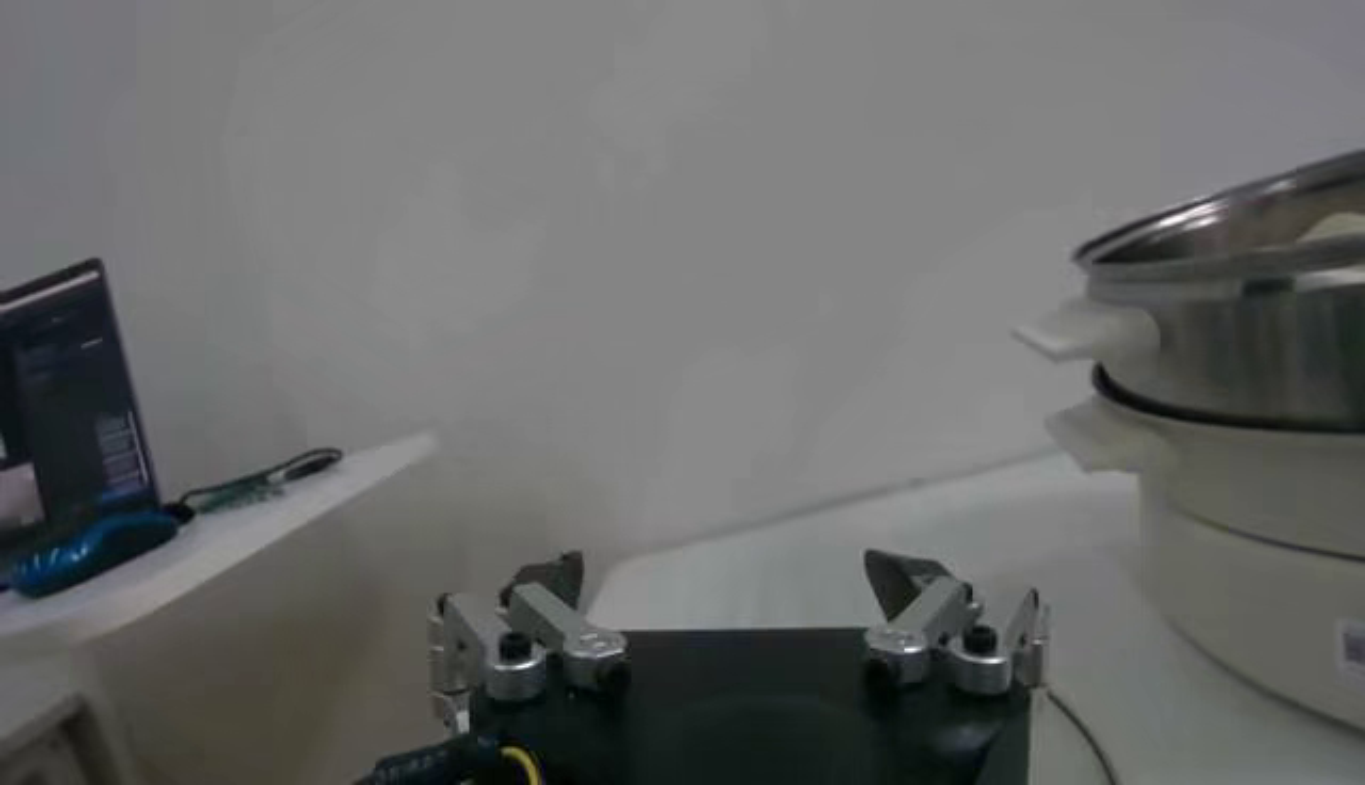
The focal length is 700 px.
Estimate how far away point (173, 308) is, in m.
0.797
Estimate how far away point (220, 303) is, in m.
0.787
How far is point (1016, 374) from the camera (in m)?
0.683
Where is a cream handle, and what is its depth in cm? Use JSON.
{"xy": [1088, 331], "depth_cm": 32.8}
